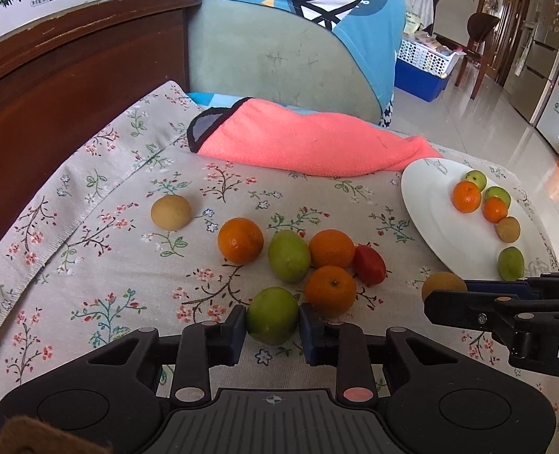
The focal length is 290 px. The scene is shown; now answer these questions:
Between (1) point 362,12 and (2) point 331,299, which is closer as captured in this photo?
(2) point 331,299

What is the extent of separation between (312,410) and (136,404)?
0.040m

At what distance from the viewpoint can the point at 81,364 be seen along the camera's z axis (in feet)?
0.199

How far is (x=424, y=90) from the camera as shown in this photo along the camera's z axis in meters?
1.432

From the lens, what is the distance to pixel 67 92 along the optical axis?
198 mm

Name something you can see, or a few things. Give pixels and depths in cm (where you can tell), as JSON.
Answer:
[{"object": "dark wooden headboard", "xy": [44, 91]}, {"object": "lone brown fruit", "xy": [171, 212], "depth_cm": 19.9}, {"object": "red tomato", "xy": [369, 265], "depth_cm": 18.6}, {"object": "pink towel", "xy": [305, 145], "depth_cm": 27.4}, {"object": "green fruit", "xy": [271, 314], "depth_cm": 13.8}]

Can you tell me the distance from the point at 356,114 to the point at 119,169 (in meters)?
0.331

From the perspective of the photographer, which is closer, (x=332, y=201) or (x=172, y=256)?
(x=172, y=256)

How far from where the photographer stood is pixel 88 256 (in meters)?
0.189

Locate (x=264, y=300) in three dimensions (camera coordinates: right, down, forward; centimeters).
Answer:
(-0.8, 3.8, 14.4)

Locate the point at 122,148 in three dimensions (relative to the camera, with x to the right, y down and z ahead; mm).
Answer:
(-160, -83, 258)

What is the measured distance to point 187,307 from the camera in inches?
6.73

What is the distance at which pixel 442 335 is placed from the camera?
16.7cm

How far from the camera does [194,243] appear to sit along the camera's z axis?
20.6cm

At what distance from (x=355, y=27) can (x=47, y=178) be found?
1.304 ft

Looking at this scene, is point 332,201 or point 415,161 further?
point 415,161

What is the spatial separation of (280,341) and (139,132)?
0.266 meters

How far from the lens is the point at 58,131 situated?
0.670ft
